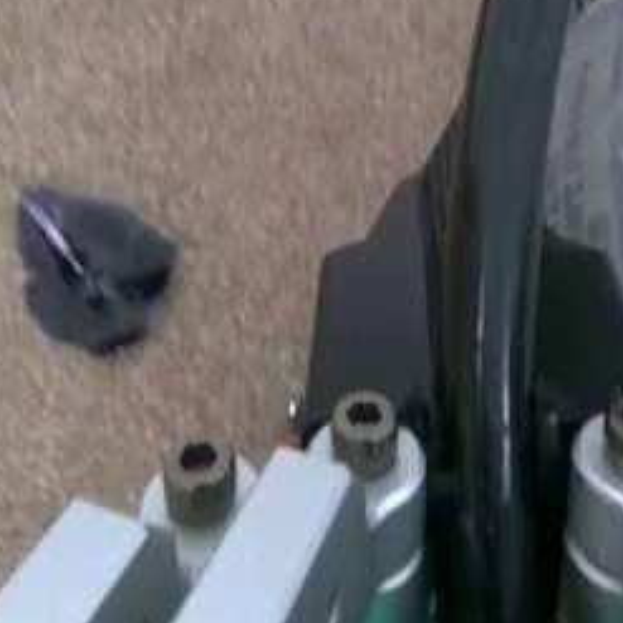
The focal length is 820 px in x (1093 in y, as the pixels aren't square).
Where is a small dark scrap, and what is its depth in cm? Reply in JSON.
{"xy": [92, 271], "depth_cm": 32.9}
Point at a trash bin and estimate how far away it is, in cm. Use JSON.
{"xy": [513, 124], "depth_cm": 10.2}
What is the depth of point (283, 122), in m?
0.372
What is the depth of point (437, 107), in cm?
40.1
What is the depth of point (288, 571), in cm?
7.2
